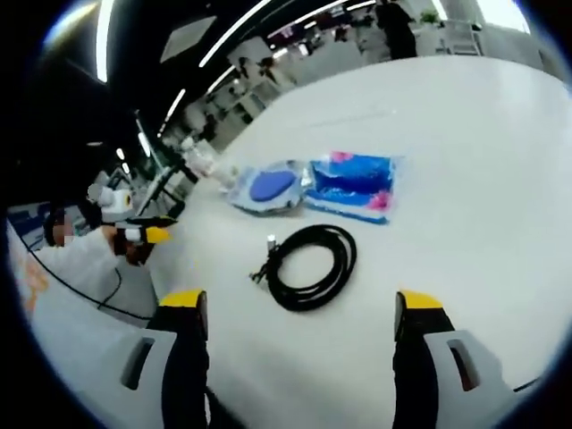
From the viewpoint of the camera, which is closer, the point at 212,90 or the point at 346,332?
the point at 346,332

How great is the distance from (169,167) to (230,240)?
523 mm

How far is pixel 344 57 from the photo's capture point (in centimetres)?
75.7

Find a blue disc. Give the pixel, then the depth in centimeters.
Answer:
[268,188], 34.1 centimeters

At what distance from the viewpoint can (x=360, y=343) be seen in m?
0.129

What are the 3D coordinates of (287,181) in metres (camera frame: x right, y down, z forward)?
(-0.016, -0.048, 0.321)

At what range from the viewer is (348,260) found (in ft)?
0.618

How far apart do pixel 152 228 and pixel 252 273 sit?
0.768 feet

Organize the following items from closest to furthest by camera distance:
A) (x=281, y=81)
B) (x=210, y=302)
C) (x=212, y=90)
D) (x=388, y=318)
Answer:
1. (x=388, y=318)
2. (x=210, y=302)
3. (x=281, y=81)
4. (x=212, y=90)

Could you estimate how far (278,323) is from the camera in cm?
18.2

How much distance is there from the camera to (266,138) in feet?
1.886

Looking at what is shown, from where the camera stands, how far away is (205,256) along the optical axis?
1.107 ft

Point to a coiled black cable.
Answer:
(308, 266)

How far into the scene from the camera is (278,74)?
94.36 inches

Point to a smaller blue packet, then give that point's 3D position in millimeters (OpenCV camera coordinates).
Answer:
(353, 186), at (73, -31, 237)

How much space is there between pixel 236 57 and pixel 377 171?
4805 mm

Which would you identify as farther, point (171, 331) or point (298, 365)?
point (298, 365)

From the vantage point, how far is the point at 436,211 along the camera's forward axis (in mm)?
164

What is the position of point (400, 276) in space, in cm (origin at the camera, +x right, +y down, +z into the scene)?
(9.7, 6.2, 15.0)

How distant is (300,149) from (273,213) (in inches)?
6.75
